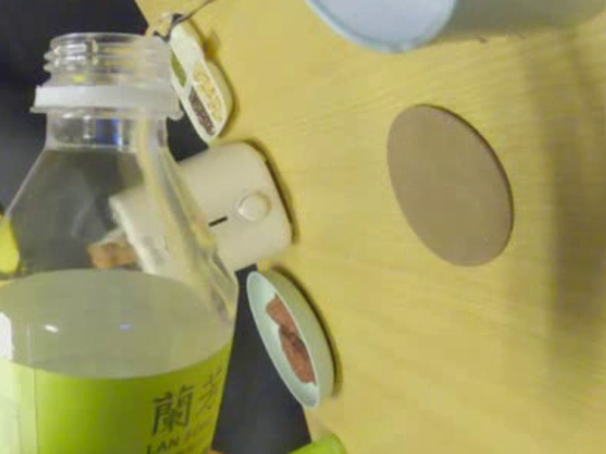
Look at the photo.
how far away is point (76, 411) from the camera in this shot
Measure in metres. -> 0.076 metres
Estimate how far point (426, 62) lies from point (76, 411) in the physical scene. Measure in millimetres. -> 275 millimetres
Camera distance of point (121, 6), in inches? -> 28.3 inches
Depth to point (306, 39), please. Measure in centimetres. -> 38.9 centimetres
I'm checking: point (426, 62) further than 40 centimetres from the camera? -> no
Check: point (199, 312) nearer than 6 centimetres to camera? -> no
